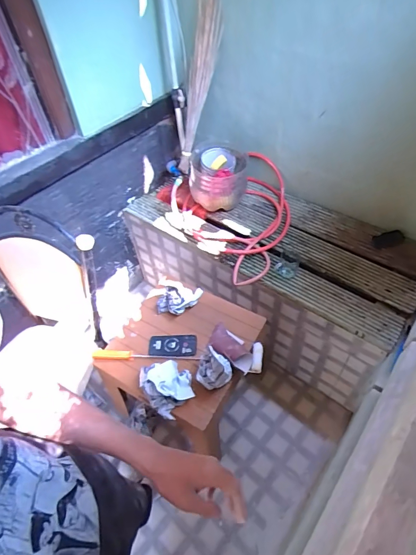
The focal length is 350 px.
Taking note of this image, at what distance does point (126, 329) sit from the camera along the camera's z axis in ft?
4.355

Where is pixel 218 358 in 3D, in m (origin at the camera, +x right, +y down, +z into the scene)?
(0.032, 0.251, 1.093)

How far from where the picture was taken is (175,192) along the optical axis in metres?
1.553

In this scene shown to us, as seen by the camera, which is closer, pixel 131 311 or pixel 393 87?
pixel 393 87

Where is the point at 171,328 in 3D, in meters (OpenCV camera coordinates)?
(-0.136, 0.188, 1.303)

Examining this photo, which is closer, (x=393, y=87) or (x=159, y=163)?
(x=393, y=87)

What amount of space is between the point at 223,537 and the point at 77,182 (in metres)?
1.406

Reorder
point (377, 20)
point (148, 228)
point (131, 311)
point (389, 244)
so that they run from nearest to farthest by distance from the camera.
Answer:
point (377, 20) → point (389, 244) → point (148, 228) → point (131, 311)

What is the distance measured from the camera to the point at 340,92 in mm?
1250

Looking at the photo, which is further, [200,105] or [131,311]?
[131,311]

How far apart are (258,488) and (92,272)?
1074 mm

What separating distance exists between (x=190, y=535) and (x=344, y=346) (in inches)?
34.97

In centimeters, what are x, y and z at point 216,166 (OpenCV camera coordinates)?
(3.4, -46.5, 148.3)

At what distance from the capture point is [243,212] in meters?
1.565

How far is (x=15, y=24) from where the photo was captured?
0.988 meters

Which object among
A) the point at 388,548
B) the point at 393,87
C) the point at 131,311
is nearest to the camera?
the point at 388,548

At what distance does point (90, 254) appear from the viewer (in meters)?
0.958

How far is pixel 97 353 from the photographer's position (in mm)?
1222

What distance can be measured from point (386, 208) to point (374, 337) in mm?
581

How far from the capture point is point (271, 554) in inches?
49.66

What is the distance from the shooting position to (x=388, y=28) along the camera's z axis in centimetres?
103.0

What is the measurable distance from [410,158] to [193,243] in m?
0.874

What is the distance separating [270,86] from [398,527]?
1.422 meters
